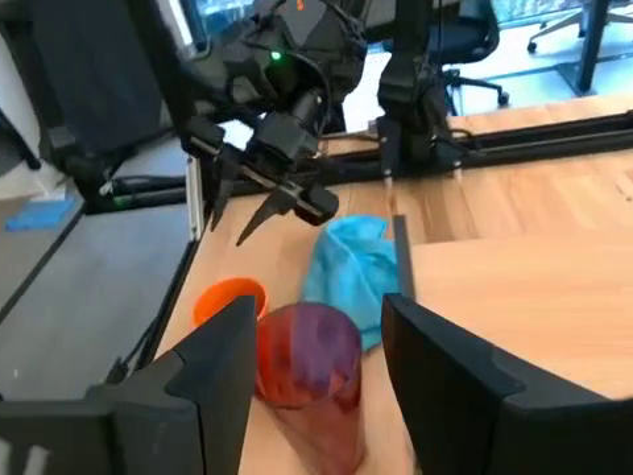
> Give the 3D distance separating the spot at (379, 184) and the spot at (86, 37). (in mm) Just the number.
2790
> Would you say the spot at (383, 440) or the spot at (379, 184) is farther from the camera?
spot at (379, 184)
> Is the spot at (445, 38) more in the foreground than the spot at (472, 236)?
No.
